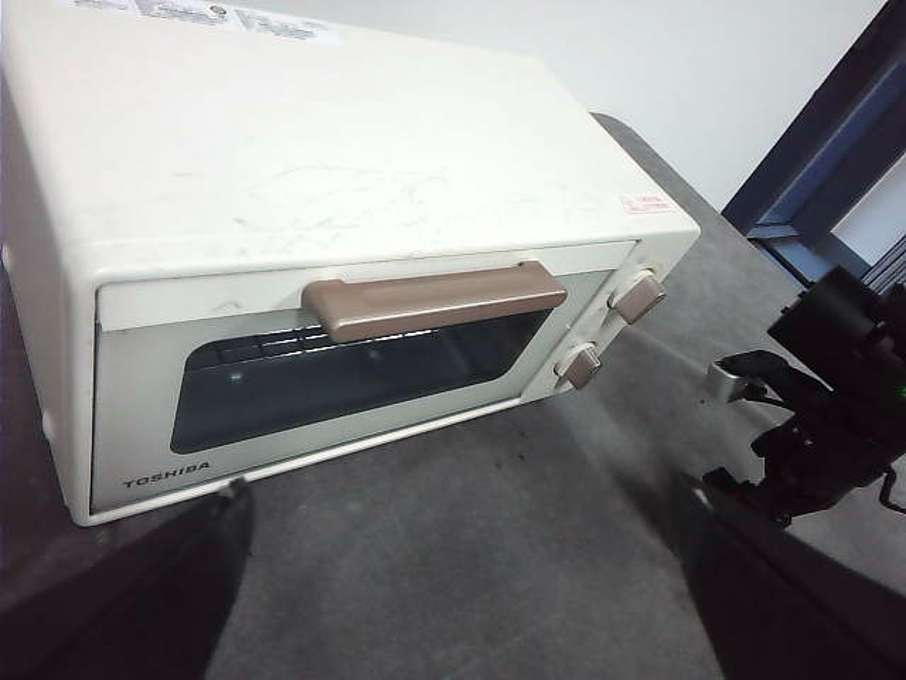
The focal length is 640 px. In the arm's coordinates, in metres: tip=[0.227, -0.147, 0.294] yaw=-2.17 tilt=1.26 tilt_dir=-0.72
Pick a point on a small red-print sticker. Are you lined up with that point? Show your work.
Small red-print sticker: at (646, 204)
Spot straight below the gripper: below the picture
Gap right in the picture ≈ 0.137 m
Gap up in the picture ≈ 0.284 m
Picture right, in the arm's axes = (cos(yaw), sin(yaw)) = (cos(-2.17), sin(-2.17)) = (-0.564, -0.826)
Picture up, in the arm's axes = (-sin(yaw), cos(yaw)) = (0.826, -0.564)
Move = gap right × picture right + gap up × picture up = 0.137 × (-0.564, -0.826) + 0.284 × (0.826, -0.564) = (0.157, -0.273) m
New position = tip + move = (0.227, -0.147) + (0.157, -0.273) = (0.384, -0.420) m
Distance to move = √(0.157² + (-0.273)²) = 0.315 m
Lined up (within 0.02 m)? 0.315 ≥ 0.02, so no
